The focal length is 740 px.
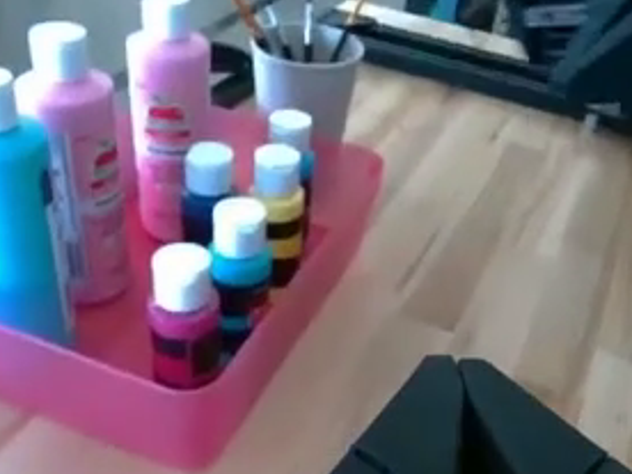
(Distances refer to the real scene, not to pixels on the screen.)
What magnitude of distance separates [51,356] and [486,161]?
1.419 feet

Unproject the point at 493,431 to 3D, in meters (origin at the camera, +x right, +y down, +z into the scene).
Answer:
(0.019, 0.021, 0.078)

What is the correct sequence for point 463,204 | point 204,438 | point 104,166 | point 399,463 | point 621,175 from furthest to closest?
point 621,175, point 463,204, point 104,166, point 204,438, point 399,463

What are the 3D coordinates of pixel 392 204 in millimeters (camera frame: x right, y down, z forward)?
(62, -25, 593)

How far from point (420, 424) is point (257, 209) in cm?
31.7

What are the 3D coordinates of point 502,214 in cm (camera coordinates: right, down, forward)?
(15.2, -1.8, 59.4)

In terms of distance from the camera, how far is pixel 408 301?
0.49 metres

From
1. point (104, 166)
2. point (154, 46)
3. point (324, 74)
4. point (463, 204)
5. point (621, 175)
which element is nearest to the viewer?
point (104, 166)

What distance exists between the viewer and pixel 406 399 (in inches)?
3.47

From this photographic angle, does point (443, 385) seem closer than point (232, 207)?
Yes

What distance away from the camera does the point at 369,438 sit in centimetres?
7.7

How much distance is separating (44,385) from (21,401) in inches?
1.31

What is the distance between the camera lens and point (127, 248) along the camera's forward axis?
1.558ft

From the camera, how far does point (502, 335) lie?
47.1 centimetres

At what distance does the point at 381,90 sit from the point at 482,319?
357 mm

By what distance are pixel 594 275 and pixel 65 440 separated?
370mm

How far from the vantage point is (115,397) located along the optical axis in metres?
0.35

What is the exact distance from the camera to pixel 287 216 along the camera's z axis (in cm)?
44.7

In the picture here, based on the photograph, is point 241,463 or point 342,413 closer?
point 241,463

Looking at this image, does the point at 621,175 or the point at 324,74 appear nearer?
the point at 324,74

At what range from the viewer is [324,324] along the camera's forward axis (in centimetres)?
47.0

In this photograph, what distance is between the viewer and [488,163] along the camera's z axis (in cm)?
65.9

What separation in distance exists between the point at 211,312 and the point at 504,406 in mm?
287
